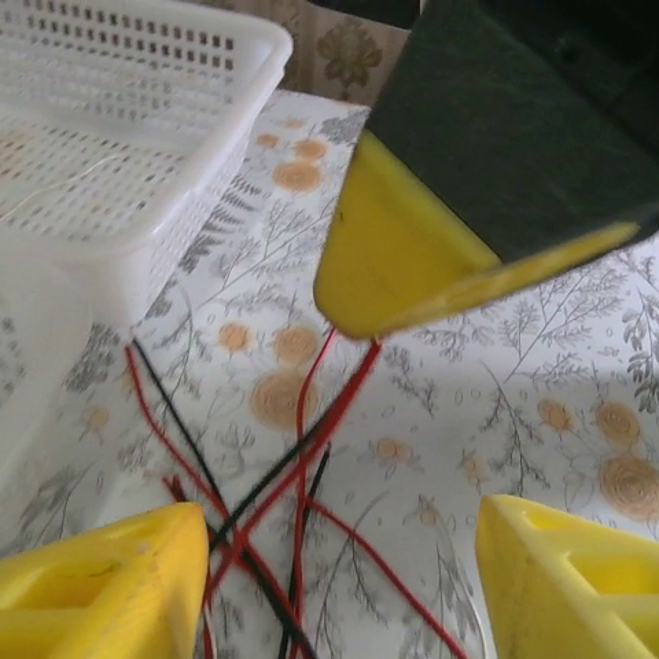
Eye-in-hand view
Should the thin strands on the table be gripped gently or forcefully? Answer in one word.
Gently
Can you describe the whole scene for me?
A gripper with open yellow jaws is over a surface covered in a pale floral pattern, where several thin red and black wires lie crossed over one another. White plastic containers, one with a grid of holes, are on the left. A dark object with a yellow tip reaches in from the upper right.
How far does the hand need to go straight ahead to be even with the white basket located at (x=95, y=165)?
about 36.7 cm
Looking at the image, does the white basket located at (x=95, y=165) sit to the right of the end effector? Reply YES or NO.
NO
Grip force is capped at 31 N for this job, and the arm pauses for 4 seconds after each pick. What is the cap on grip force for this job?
The grip force is capped at 31 N.
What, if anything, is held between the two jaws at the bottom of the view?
Nothing, they're open.
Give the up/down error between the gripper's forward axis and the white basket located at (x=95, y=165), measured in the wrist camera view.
0.5 cm up
